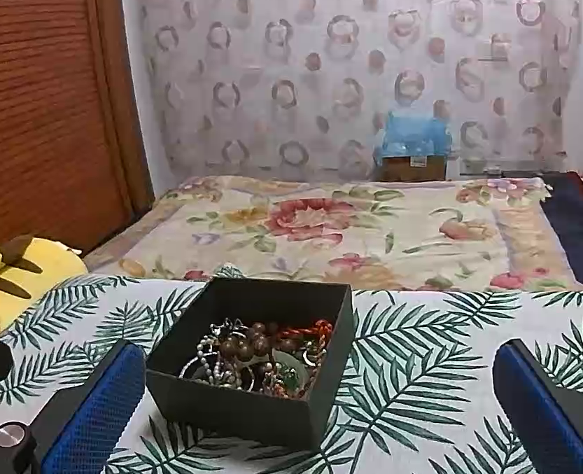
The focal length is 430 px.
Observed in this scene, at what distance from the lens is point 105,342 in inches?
16.01

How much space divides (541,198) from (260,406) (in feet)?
4.16

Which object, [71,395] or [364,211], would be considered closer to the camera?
[71,395]

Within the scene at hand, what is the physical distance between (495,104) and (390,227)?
1162mm

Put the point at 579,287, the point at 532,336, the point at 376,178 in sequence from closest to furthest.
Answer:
1. the point at 532,336
2. the point at 579,287
3. the point at 376,178

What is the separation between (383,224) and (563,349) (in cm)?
92.7

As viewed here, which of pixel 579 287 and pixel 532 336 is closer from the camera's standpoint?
pixel 532 336

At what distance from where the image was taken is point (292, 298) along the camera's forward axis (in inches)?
14.30

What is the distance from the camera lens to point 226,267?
3.106 ft

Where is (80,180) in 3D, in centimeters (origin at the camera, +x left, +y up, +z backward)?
(65.7, 16.9, -122.1)

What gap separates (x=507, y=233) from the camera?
106.0cm

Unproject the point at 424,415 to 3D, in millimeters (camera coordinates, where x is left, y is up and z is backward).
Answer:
(-93, -128, -278)

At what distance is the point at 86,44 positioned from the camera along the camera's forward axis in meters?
1.18

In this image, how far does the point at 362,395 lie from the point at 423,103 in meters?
1.95

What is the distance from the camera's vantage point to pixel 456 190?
133.6 centimetres

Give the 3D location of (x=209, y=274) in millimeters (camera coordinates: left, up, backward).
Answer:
(204, -92, -1059)

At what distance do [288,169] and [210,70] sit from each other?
68.5 centimetres

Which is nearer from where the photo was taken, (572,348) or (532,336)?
(572,348)

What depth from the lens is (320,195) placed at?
57.11 inches

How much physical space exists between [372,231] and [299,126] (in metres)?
1.15

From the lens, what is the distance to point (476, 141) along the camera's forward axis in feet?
6.46

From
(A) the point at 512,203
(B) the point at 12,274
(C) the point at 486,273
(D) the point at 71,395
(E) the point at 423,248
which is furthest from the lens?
(A) the point at 512,203

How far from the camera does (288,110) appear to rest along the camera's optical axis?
215.0 cm
